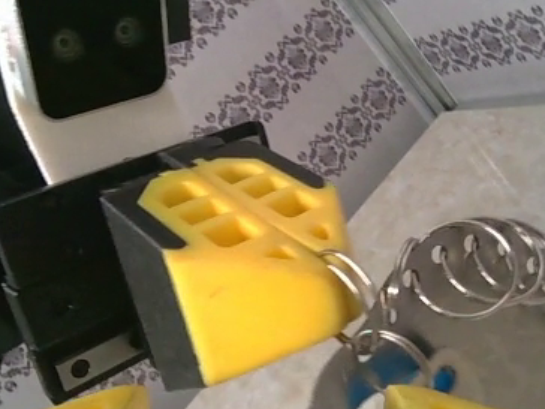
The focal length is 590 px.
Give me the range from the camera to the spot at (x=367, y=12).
84.3 cm or so.
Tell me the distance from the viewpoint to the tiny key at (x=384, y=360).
The depth is 12.6 cm.
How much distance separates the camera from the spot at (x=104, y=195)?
It's about 15.6 cm away.
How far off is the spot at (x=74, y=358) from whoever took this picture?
Its depth is about 18.0 cm.
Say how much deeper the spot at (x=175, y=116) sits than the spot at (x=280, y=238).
Around 5.5 cm, I think.
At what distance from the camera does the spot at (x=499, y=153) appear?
The camera is 68.9 cm from the spot at (x=499, y=153).
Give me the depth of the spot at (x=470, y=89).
About 84.5 cm from the camera.
